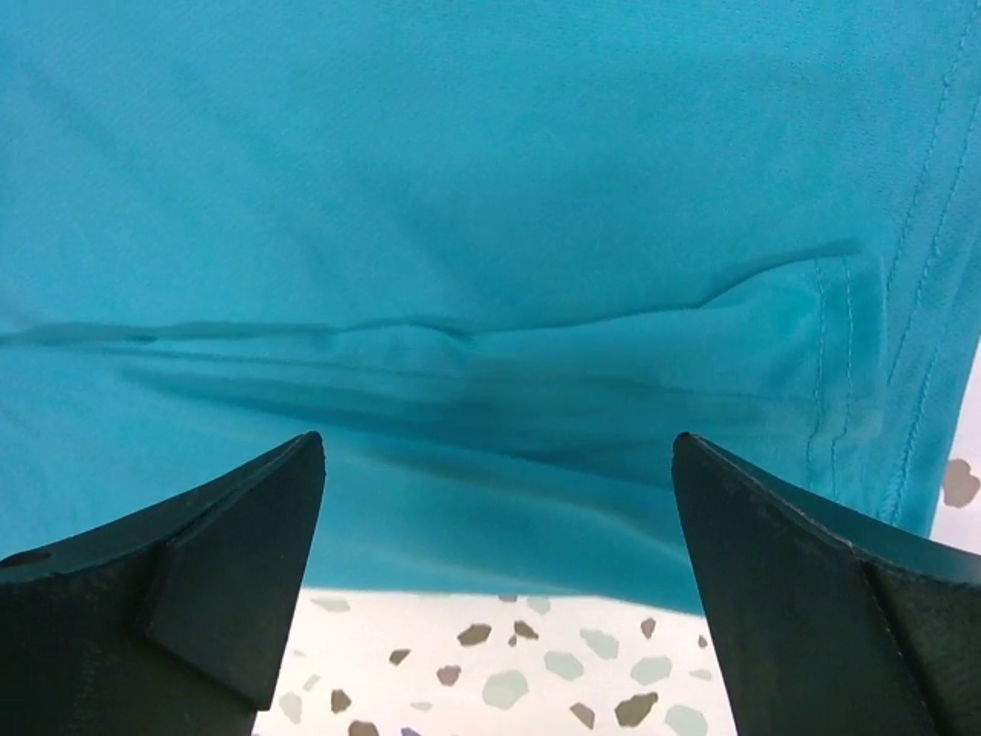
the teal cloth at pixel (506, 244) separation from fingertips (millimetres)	62
